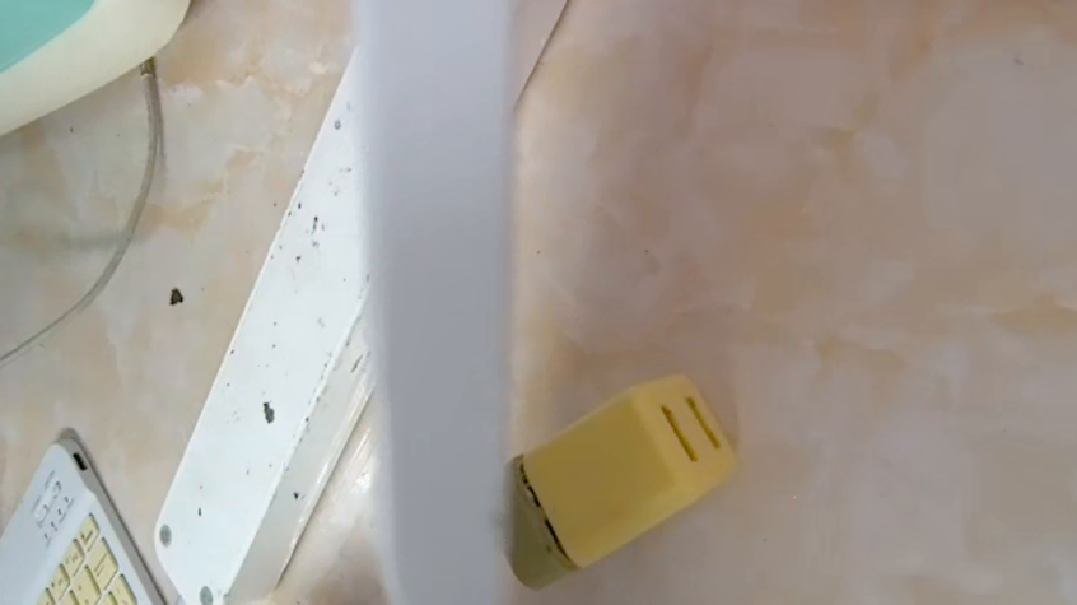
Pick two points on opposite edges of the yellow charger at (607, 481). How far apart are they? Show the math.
Real span ≈ 2.8 cm
Edge pixels: (574, 425), (640, 536)
Apparent span = √((640 - 574)² + (536 - 425)²) = 129 px
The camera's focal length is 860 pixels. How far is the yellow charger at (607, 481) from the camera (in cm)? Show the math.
Depth = focal length × real span / apparent span = 860 × 2.8 / 129 = 18.7 cm
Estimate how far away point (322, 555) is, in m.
0.29
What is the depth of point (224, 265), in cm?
31.4
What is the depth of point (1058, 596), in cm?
17.4
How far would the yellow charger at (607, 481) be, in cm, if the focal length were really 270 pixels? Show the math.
Depth = focal length × real span / apparent span = 270 × 2.8 / 129 = 5.9 cm
